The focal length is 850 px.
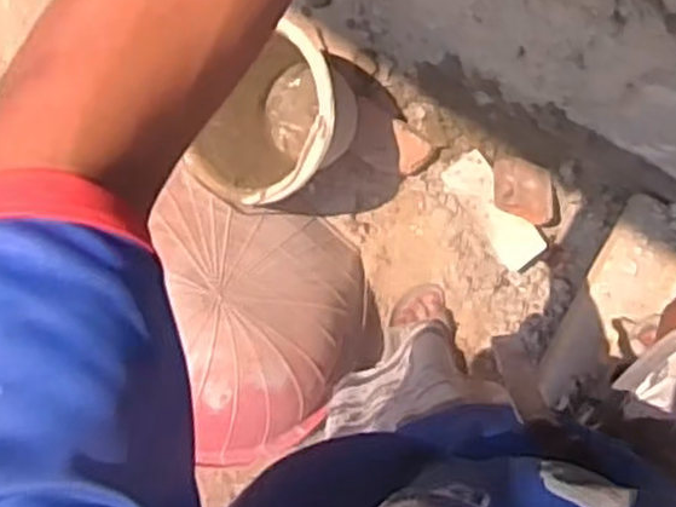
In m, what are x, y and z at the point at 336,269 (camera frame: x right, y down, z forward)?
(0.004, 0.021, 1.287)

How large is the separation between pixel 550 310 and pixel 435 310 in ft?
0.653

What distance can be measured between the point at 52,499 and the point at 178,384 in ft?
0.272

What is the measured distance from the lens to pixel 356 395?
863 mm

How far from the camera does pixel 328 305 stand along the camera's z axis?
1.224m

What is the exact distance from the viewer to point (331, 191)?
133.8cm

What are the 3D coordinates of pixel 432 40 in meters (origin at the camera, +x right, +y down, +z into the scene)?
(0.149, -0.337, 1.331)

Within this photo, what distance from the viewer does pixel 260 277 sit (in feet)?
3.777

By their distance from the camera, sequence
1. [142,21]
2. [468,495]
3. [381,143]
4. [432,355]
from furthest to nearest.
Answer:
[381,143]
[432,355]
[468,495]
[142,21]

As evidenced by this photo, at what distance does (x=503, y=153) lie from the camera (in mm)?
1345

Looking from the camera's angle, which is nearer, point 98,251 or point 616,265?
point 98,251

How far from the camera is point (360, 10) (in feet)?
4.391

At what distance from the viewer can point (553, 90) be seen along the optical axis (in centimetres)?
114.2

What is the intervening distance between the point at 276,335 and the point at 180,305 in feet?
0.392

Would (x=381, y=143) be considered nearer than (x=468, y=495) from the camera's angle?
No

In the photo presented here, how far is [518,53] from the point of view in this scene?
1.100 m

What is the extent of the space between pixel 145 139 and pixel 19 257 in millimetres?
64

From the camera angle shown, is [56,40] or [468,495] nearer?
[56,40]

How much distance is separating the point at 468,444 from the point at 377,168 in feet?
2.868

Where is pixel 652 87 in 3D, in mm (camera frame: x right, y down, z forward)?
(346, -183, 889)

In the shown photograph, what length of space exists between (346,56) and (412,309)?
0.406m

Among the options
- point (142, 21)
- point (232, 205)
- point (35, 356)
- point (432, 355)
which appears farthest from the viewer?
point (232, 205)

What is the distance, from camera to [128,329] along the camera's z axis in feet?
1.044
